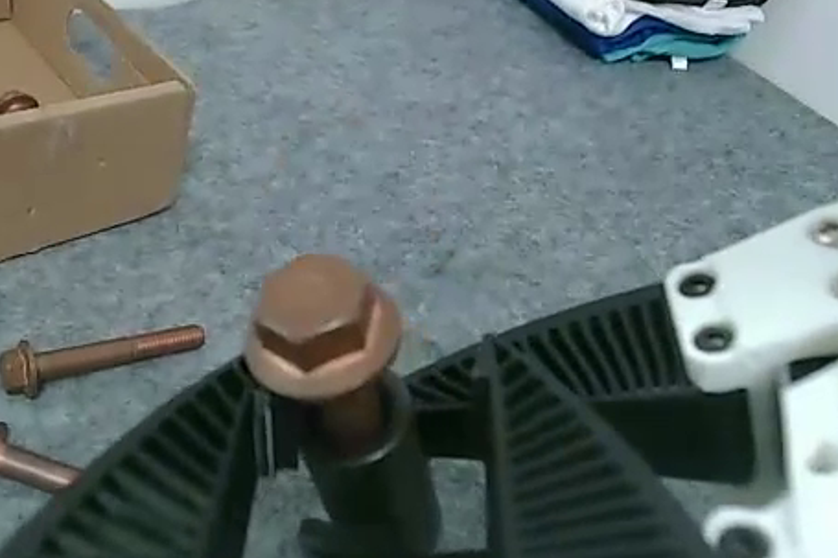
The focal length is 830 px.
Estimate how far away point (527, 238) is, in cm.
43.8
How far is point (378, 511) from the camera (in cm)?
12.9
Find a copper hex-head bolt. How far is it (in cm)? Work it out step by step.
Pixel: (323, 336)
Edge pixels: (290, 396), (379, 290)
Apparent size = sqrt((379 - 290)^2 + (396 - 290)^2) = 138 px
Physical size: about 1.8 cm
Depth = focal length * physical size / apparent size = 830 * 1.8 / 138 = 10.8 cm
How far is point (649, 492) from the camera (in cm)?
9.6
